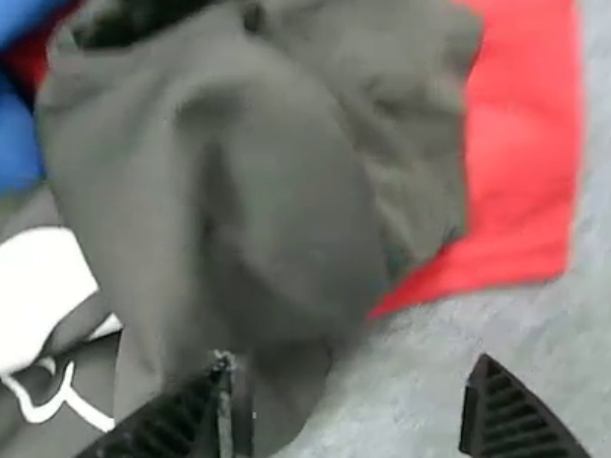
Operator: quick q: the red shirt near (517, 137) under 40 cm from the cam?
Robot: Yes.
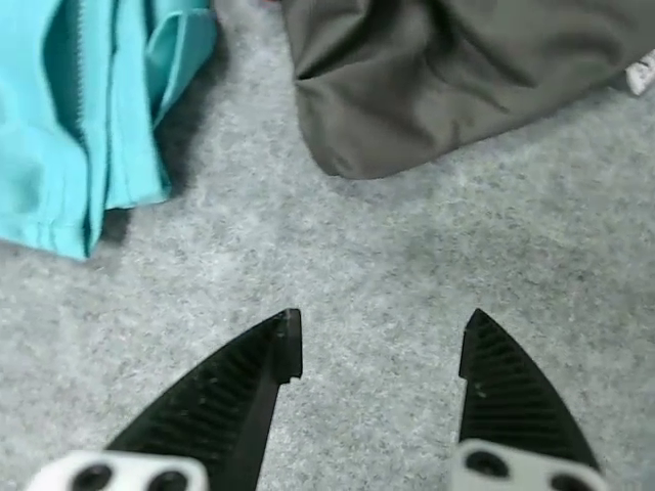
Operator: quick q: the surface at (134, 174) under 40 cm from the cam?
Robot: Yes.
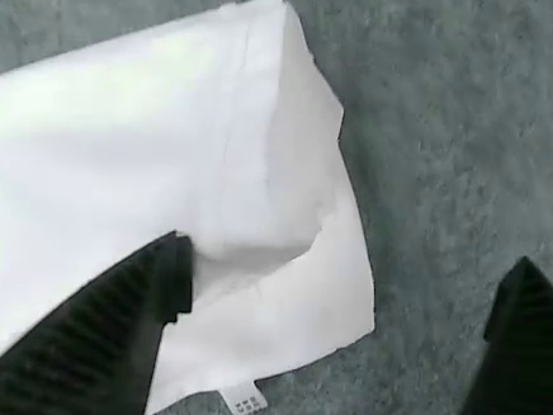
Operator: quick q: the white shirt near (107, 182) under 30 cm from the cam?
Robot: Yes.
